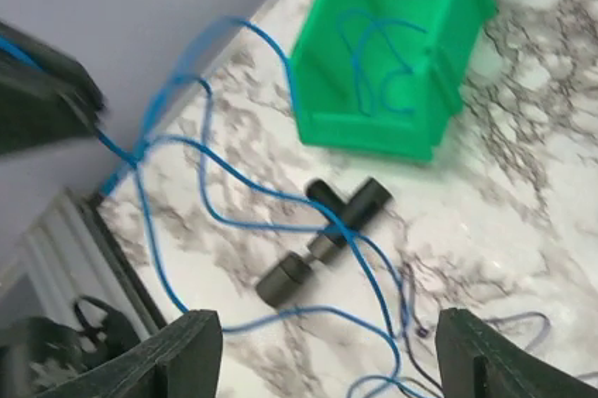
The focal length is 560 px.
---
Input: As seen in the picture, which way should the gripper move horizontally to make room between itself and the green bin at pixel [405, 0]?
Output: Left.
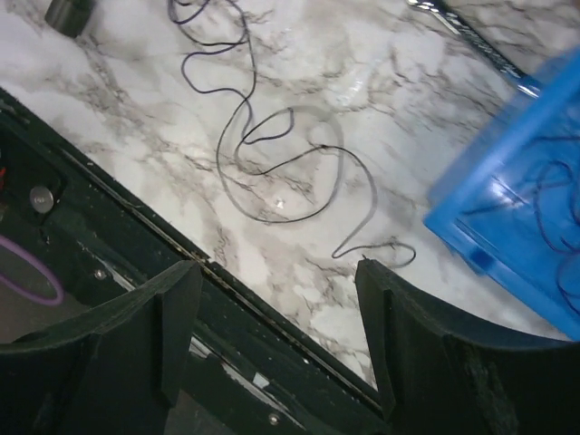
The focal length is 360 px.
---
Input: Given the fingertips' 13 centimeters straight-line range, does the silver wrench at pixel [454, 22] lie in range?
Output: No.
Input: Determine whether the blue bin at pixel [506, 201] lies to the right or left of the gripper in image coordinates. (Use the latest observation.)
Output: Right.
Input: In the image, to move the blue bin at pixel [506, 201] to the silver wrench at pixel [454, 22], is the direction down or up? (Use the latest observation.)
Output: Up.
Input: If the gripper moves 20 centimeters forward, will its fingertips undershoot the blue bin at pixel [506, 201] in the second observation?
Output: No.
